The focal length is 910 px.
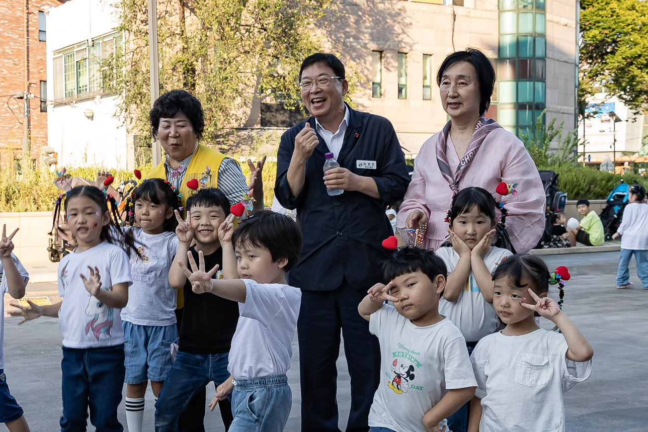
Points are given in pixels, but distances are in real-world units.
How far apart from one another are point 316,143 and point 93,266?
117 centimetres

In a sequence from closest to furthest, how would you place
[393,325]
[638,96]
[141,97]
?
1. [393,325]
2. [141,97]
3. [638,96]

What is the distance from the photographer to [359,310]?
346cm

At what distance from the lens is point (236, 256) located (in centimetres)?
361

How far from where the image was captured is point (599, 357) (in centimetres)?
786

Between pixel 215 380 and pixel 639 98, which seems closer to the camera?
pixel 215 380

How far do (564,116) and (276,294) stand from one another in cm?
4248

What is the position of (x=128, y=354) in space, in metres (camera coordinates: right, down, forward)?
(-1.01, 0.72, 4.60)

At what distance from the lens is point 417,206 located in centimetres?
426

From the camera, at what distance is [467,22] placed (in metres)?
38.1

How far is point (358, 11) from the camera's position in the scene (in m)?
33.0

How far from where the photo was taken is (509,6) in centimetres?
4191

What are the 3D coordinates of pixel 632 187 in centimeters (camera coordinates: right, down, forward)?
(487, -44, 1486)

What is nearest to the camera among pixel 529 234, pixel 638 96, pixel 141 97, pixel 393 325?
pixel 393 325

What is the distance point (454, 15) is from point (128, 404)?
112 feet

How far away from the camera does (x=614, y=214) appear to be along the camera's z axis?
2636 cm

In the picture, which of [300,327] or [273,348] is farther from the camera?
[300,327]

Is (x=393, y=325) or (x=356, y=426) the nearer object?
(x=393, y=325)

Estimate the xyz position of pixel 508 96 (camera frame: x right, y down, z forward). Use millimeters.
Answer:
(8324, -5378, 42165)

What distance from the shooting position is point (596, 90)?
2094 inches

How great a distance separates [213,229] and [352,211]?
2.84 ft

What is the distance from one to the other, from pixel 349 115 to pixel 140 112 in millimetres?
23270

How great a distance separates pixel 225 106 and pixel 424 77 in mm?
10562
